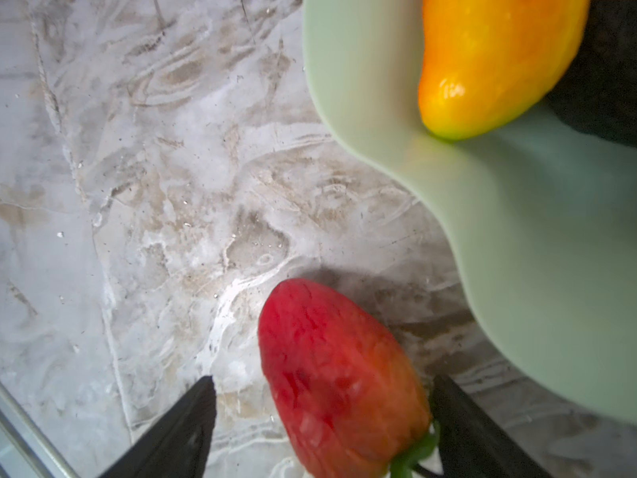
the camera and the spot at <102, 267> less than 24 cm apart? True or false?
True
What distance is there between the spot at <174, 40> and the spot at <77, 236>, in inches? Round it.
Close to 5 in.
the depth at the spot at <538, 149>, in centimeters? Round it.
10 cm, roughly.
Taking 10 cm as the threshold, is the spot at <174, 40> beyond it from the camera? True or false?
True
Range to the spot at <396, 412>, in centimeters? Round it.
The depth is 8 cm.
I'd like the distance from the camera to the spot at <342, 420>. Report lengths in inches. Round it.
Its depth is about 3 in.
